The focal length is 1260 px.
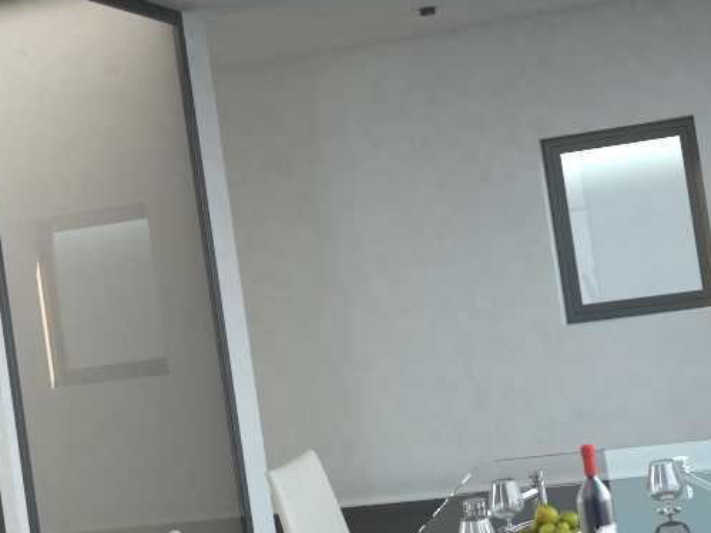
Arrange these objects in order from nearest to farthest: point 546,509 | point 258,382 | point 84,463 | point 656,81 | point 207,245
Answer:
point 546,509 < point 84,463 < point 207,245 < point 656,81 < point 258,382

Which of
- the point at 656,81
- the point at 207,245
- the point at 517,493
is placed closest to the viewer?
the point at 517,493

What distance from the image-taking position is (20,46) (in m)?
4.36

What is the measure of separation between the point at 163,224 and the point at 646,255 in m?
3.21

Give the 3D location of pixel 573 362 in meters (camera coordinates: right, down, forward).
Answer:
(1.25, 0.55, 7.23)

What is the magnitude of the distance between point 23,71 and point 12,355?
0.99 metres

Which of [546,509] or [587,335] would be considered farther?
[587,335]

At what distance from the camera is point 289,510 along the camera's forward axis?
11.8 ft

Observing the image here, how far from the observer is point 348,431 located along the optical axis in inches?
301

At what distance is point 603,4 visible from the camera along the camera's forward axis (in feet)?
23.2

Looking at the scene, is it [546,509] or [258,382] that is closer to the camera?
[546,509]

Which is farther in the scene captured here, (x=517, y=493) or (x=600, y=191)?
(x=600, y=191)

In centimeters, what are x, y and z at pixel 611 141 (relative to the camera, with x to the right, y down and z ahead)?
(150, -73, 729)

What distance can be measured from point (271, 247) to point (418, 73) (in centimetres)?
138

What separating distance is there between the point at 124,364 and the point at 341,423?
3.02m

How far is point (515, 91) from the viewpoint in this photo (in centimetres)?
723

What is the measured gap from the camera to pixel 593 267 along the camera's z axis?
7.38 meters

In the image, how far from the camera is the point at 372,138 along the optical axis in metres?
7.49

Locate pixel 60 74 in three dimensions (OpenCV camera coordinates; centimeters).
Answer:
(-106, -69, 460)

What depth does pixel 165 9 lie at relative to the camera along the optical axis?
5.54 metres

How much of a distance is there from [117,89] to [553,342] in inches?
129

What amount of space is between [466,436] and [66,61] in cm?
371

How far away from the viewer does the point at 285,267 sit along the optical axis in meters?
7.70
